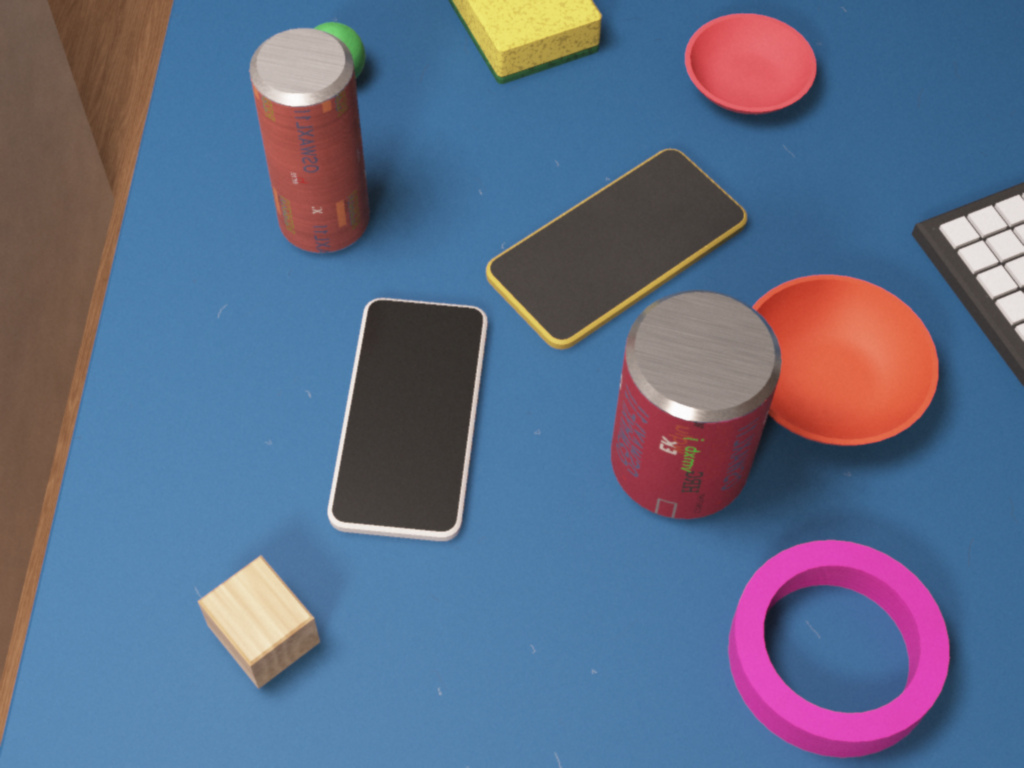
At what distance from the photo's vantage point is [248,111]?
934mm

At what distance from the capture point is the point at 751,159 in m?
0.920

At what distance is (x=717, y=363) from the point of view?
71.5 centimetres

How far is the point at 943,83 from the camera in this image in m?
0.954

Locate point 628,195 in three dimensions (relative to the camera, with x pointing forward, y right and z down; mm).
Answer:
(895, 68, -110)

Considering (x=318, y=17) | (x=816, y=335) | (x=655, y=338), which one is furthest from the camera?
(x=318, y=17)

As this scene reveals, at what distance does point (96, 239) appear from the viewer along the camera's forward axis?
1864 mm

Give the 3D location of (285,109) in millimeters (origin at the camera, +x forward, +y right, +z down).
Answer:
(771, -114, -139)

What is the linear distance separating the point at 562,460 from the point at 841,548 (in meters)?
0.152

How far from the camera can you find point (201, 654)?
2.472ft

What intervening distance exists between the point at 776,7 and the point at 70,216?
1029 mm

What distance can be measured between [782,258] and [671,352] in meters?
0.193

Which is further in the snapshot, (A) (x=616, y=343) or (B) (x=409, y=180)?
(B) (x=409, y=180)

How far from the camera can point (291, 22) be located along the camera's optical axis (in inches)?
38.31

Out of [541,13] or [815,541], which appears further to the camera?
[541,13]

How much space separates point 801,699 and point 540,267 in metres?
0.287

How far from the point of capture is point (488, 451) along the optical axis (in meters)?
0.815
